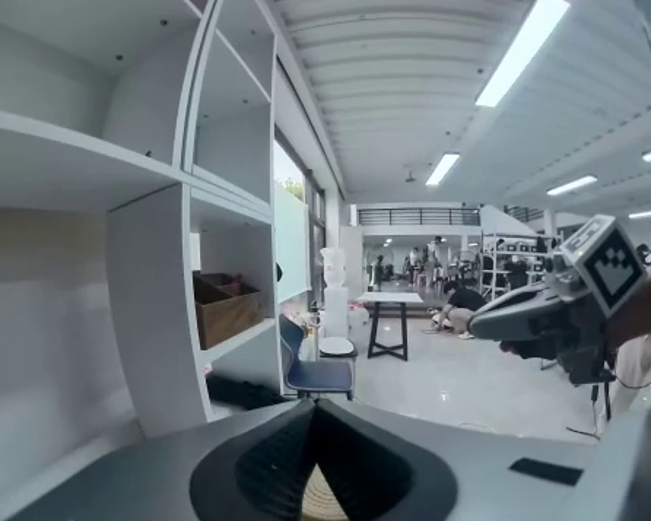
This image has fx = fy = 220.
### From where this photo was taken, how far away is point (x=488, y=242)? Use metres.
Approximately 4.318 m

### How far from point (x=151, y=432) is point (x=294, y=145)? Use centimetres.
Approximately 304.2 cm

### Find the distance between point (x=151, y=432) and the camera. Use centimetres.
Approximately 28.3 cm

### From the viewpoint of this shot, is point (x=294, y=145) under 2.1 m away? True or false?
False

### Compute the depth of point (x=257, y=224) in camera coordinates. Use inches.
Approximately 19.6 in

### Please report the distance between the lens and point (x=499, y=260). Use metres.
Approximately 4.080 m

